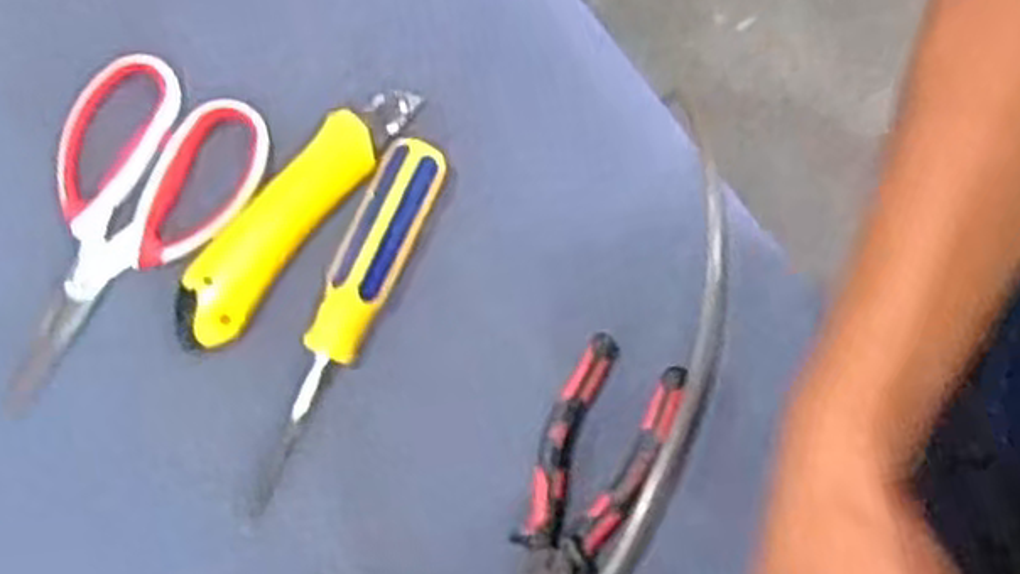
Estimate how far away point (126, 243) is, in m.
0.587
